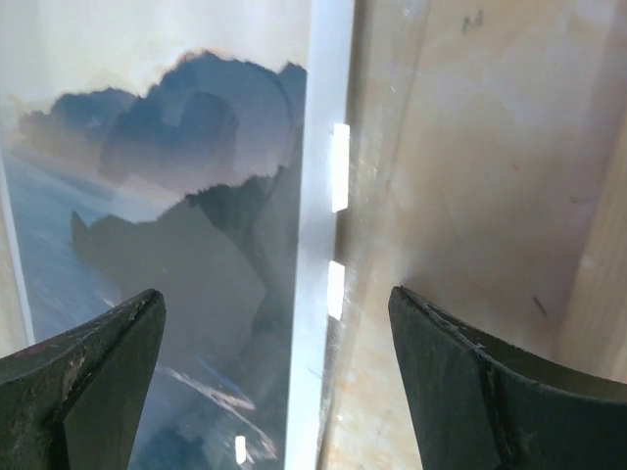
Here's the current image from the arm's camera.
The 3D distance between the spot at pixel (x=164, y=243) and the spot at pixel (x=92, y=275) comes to 87 mm.
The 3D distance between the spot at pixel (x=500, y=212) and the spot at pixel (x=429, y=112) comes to 37 mm.
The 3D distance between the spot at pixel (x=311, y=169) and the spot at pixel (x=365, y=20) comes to 53 mm.
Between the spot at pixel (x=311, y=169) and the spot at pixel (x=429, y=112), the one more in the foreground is the spot at pixel (x=429, y=112).
